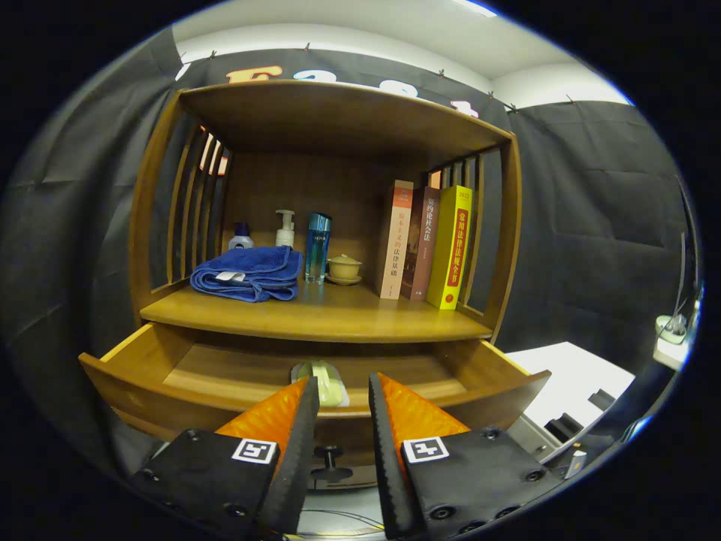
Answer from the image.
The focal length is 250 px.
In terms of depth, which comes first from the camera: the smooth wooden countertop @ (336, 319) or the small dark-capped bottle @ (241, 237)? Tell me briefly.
It looks like the smooth wooden countertop is nearer.
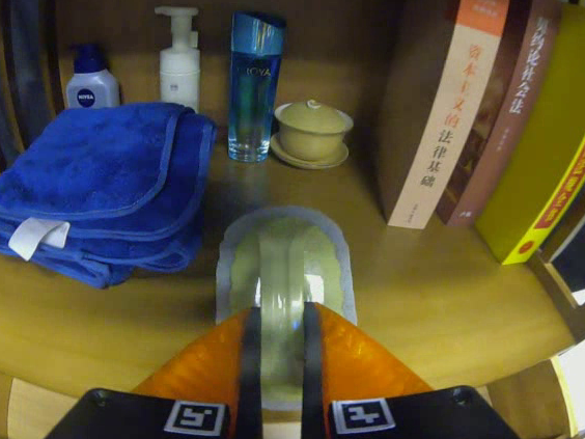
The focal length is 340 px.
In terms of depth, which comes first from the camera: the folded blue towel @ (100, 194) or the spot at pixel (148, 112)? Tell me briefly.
It looks like the folded blue towel @ (100, 194) is nearer.
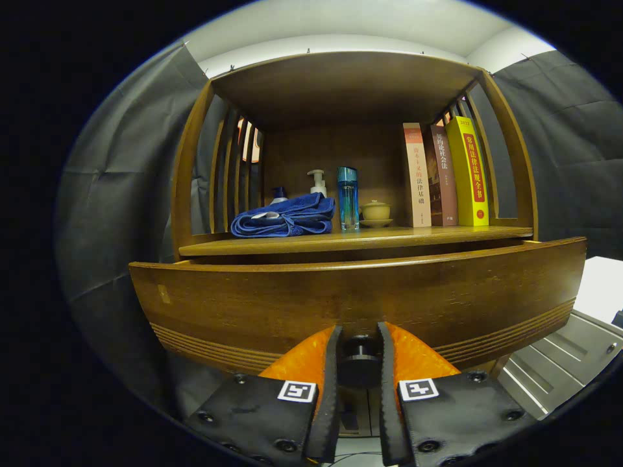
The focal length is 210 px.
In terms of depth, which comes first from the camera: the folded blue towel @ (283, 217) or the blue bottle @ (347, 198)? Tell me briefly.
It looks like the folded blue towel is nearer.
